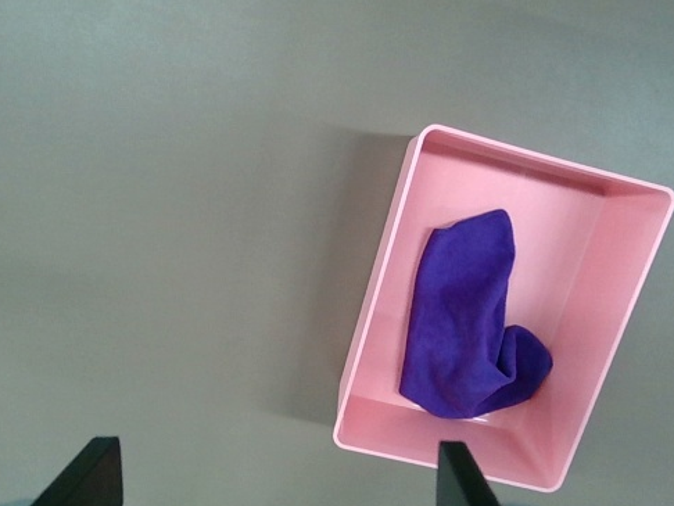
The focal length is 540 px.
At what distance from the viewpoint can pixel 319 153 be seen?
0.562 meters

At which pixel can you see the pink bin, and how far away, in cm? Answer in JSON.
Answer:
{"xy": [623, 297], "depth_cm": 51.8}

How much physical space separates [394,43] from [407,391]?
0.377m

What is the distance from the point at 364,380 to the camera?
619 millimetres

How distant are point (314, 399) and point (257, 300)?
13.7 centimetres

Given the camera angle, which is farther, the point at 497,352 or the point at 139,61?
the point at 497,352

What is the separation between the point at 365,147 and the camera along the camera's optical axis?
56.3 centimetres

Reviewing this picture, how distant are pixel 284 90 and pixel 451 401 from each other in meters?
0.383

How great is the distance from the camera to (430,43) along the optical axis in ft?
1.782

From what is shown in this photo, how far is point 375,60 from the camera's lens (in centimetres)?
54.5

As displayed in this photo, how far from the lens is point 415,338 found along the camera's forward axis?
595 mm

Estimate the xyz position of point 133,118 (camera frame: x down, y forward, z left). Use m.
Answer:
(-0.138, 0.546, 0.209)

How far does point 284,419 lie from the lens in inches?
24.70

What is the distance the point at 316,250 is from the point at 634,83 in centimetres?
37.2

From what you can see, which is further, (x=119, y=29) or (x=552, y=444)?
(x=552, y=444)

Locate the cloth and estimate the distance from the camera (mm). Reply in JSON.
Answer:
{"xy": [462, 325], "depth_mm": 580}

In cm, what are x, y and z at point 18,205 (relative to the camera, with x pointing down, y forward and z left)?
(-5.0, 56.0, 34.0)

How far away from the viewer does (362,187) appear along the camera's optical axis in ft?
1.877
